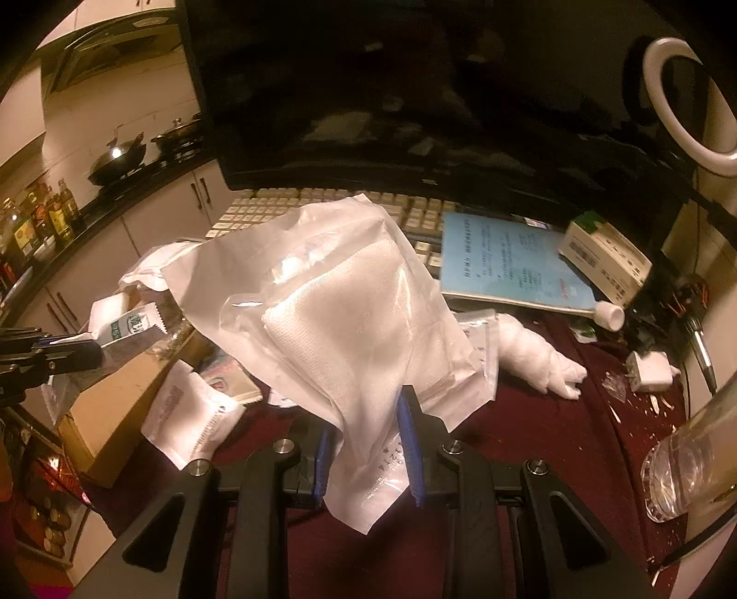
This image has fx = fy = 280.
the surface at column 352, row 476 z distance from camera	108 millimetres
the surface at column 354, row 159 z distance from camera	333 millimetres
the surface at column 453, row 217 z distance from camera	298 millimetres
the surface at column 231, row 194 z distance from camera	1172 millimetres
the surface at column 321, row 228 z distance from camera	129 millimetres
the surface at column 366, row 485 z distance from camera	109 millimetres
